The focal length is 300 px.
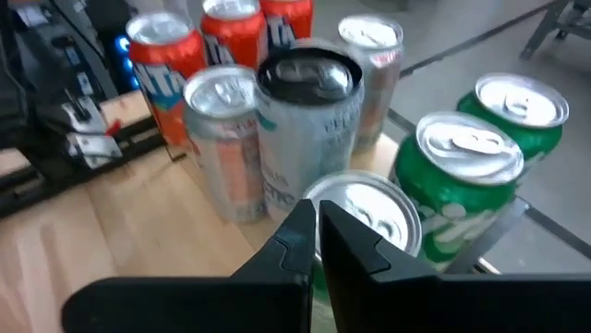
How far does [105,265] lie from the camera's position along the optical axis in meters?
0.389

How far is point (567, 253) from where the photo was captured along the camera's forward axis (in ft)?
4.188

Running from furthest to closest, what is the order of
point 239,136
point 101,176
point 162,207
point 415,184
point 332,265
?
point 101,176 > point 162,207 > point 239,136 > point 415,184 > point 332,265

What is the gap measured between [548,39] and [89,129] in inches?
130.49

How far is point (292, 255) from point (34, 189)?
54.3 cm

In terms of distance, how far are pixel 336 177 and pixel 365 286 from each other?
0.088 meters

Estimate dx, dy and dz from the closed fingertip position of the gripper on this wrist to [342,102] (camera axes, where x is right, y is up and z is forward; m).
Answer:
(0.012, 0.047, 0.029)

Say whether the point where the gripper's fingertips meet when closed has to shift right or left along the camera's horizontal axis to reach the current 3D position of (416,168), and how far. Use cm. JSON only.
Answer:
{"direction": "right", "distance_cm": 5.9}

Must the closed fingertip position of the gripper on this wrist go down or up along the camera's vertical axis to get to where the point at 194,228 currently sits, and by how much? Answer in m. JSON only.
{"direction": "down", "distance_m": 0.075}

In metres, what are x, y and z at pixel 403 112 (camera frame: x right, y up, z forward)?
(0.698, 0.322, 1.895)

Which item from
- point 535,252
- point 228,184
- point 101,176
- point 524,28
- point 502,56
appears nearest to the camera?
point 228,184

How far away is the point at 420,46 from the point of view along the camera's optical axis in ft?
7.942

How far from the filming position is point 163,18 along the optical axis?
10.29 inches

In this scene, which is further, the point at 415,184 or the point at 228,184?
the point at 228,184

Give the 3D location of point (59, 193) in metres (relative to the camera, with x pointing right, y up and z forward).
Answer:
(-0.362, -0.048, 0.459)

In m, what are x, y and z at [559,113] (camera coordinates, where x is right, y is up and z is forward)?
(0.166, 0.031, 0.185)

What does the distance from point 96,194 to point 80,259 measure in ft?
0.349

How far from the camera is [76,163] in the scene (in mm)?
459

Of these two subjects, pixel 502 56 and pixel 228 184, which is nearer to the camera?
pixel 228 184

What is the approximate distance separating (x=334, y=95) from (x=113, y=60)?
6.277ft

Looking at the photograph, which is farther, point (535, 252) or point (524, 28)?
point (524, 28)

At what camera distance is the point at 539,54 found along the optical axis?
7.633ft

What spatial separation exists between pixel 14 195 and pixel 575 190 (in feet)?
6.940

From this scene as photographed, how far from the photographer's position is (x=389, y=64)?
0.800 feet

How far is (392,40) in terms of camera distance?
24.2 cm

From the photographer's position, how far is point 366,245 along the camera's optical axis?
7.0cm

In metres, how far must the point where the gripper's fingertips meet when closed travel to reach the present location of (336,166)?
0.058
